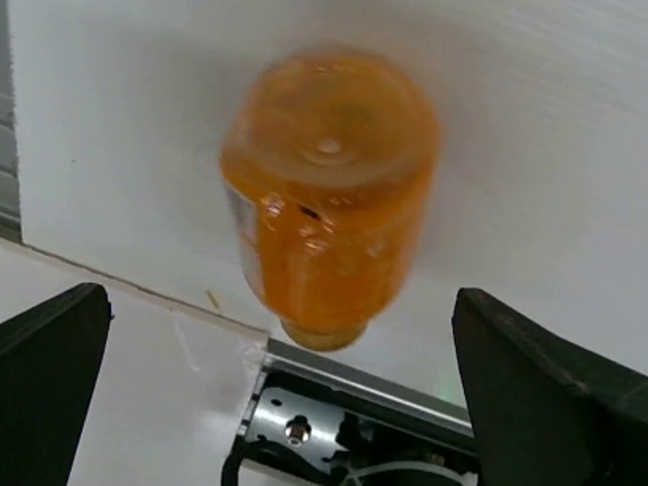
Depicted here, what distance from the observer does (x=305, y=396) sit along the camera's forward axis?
33.6 centimetres

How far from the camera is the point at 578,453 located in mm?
82

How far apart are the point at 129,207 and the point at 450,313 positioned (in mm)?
151

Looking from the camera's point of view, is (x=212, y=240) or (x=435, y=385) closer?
(x=212, y=240)

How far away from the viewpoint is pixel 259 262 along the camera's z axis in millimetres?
188

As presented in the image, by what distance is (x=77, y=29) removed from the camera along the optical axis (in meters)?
0.224

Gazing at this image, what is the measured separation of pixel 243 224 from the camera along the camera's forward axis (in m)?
0.181

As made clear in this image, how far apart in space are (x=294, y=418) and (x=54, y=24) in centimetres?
23.4

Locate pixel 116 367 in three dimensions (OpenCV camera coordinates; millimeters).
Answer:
(-120, 72, 356)

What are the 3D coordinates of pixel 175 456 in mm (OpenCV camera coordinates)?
(-99, 143, 415)

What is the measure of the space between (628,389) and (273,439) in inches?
12.06

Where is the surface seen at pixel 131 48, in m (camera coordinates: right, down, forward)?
(-0.071, -0.072, 0.225)

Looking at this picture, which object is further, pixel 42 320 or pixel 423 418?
pixel 423 418

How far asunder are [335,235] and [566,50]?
0.317ft

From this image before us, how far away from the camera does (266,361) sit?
1.078 ft

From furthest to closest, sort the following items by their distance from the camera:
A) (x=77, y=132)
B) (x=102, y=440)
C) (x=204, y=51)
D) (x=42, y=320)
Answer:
(x=102, y=440), (x=77, y=132), (x=204, y=51), (x=42, y=320)

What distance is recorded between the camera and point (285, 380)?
335 mm

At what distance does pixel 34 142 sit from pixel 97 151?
3.0 centimetres

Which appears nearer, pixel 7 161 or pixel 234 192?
pixel 234 192

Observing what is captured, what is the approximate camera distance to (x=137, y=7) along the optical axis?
0.699 ft

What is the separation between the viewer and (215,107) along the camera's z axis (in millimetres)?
234

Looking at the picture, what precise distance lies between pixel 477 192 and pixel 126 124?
0.462 feet

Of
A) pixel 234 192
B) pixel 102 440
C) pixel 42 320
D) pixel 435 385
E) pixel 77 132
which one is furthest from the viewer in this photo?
pixel 102 440
